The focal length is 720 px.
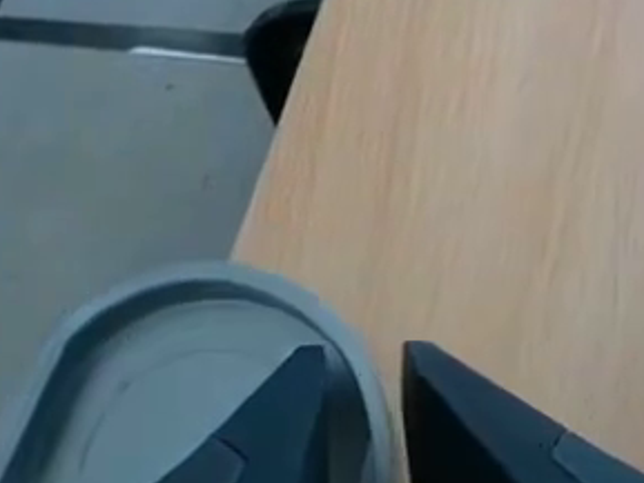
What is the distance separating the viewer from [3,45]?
5.364ft

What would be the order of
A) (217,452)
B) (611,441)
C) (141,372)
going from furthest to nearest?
(611,441)
(141,372)
(217,452)

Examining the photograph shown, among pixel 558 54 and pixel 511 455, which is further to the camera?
pixel 558 54

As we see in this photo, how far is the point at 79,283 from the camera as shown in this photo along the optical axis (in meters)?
1.291

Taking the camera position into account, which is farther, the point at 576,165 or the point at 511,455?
the point at 576,165

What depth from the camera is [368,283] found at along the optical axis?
0.549 feet

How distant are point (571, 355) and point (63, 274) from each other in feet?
4.173

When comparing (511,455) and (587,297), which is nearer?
(511,455)

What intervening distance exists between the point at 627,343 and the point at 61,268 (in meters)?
1.288

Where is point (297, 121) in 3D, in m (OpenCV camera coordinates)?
(-0.007, -0.032, 0.190)

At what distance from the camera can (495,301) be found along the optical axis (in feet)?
0.520

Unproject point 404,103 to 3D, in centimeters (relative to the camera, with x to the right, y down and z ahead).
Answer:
(2.1, -3.5, 18.5)

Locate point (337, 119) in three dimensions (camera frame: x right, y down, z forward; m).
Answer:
(0.004, -0.032, 0.188)

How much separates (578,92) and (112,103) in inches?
55.49

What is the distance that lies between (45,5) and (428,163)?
5.707 ft

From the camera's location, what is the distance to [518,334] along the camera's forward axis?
15.4cm

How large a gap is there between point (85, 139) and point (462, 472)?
4.841 feet

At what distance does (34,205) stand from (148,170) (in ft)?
0.804

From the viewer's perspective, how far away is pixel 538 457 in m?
0.070

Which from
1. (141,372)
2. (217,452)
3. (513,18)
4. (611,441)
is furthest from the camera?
(513,18)

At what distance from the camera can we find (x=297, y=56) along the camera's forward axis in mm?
387

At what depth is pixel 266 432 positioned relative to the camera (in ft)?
0.245

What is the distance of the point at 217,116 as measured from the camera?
1.388m
